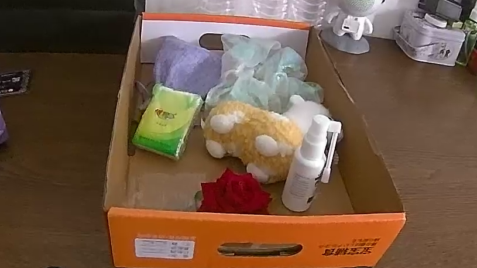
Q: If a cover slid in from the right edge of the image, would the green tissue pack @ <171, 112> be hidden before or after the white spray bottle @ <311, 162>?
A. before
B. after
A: B.
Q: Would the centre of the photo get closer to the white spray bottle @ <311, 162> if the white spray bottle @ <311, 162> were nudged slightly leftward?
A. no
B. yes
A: B.
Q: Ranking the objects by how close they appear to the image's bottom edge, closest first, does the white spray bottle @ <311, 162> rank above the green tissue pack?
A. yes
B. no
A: A.
